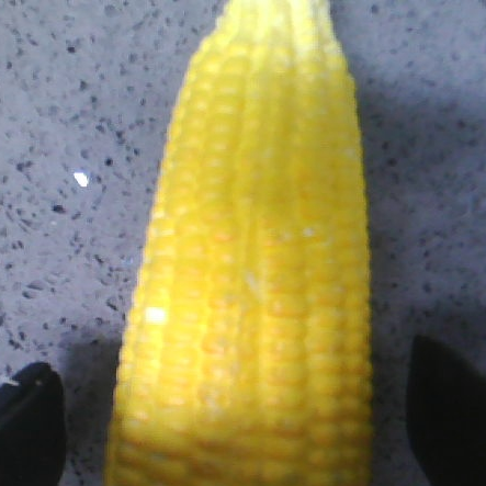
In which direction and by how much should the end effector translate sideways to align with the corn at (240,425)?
left: 0.1 cm
